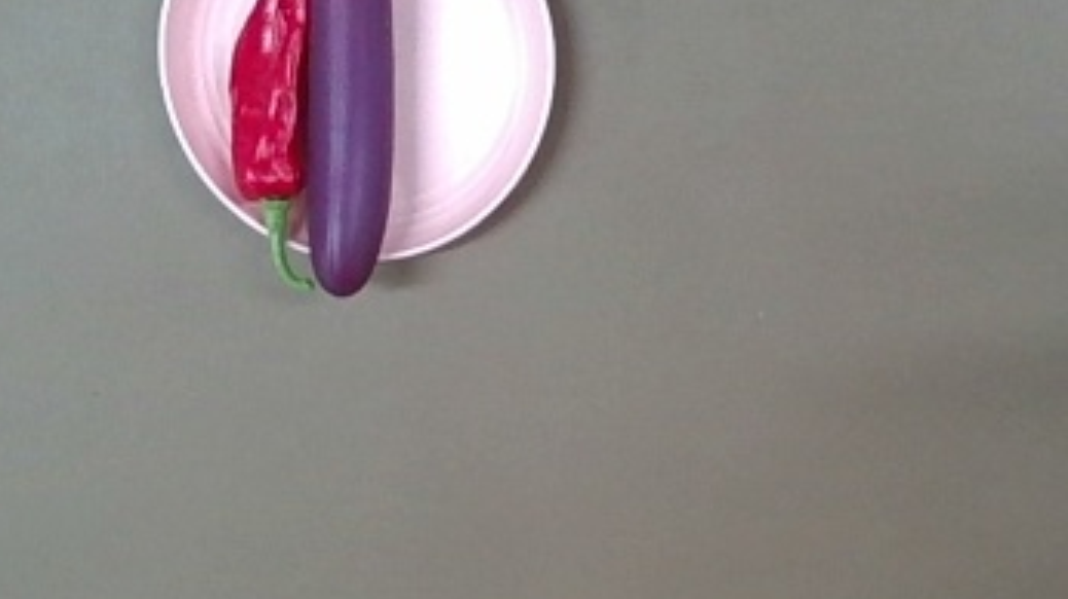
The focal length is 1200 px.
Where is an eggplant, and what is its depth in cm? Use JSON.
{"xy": [350, 134], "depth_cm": 56.0}
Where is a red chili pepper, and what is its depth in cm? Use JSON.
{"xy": [267, 66], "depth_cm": 56.9}
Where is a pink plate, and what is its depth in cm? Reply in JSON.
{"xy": [473, 16], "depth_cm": 59.8}
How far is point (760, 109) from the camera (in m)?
0.605
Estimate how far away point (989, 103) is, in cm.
59.8
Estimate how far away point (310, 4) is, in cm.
56.3
